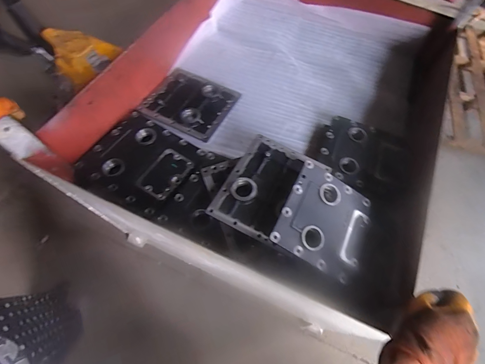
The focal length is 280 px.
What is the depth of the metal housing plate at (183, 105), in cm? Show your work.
Edges: (139, 109), (240, 95)
Real size ≈ 31.7 cm
Size in pixels = sqrt((240 - 139)^2 + (109 - 95)^2) = 102 px
Distance from the camera = focal length * real size / size in pixels = 280 * 31.7 / 102 = 87.0 cm
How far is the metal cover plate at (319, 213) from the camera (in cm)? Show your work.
Edges: (287, 197), (363, 242)
Real size ≈ 20.0 cm
Size in pixels = sqrt((363 - 287)^2 + (242 - 197)^2) = 88 px
Distance from the camera = focal length * real size / size in pixels = 280 * 20.0 / 88 = 63.6 cm
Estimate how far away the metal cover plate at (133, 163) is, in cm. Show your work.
Edges: (91, 148), (205, 209)
Real size ≈ 33.0 cm
Size in pixels = sqrt((205 - 91)^2 + (209 - 148)^2) = 129 px
Distance from the camera = focal length * real size / size in pixels = 280 * 33.0 / 129 = 71.6 cm
